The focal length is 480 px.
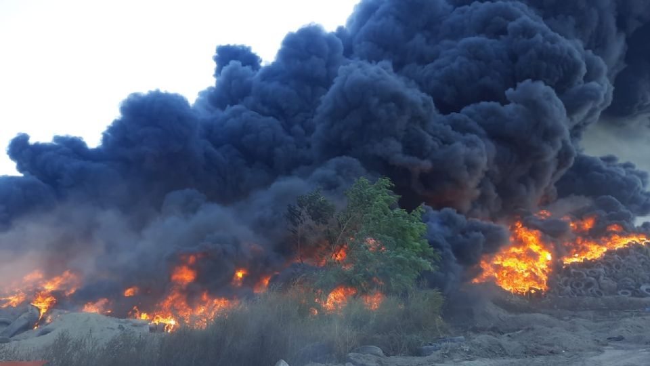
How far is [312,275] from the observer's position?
62.2 ft

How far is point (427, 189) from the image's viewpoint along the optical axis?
36.0 metres

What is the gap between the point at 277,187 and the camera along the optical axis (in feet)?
105

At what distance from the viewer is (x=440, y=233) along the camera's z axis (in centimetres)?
2855

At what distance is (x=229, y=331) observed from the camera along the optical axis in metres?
11.4

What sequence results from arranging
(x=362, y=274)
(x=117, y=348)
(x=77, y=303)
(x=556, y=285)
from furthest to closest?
(x=556, y=285), (x=77, y=303), (x=362, y=274), (x=117, y=348)

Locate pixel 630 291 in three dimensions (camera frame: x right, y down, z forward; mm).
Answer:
(17981, 6406, 28531)

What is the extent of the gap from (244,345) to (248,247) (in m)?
18.3

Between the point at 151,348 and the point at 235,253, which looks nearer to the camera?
the point at 151,348

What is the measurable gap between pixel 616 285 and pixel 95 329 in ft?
93.5

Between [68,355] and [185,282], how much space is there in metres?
16.9

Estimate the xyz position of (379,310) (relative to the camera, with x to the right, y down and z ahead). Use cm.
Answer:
(179, 417, 1591)

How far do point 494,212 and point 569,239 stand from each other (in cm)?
532

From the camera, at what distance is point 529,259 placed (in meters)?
31.5

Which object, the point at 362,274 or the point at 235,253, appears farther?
the point at 235,253

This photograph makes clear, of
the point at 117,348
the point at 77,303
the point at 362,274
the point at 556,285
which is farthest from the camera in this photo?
the point at 556,285

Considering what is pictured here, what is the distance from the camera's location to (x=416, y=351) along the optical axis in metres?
13.9

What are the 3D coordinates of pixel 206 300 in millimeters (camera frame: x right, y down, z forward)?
(-6261, 6189, 25500)

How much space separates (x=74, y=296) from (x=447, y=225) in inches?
851

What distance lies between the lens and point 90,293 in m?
25.8

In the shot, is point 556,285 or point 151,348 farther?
point 556,285

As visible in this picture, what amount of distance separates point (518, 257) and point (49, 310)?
27558 millimetres

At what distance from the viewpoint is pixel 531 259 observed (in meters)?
31.5
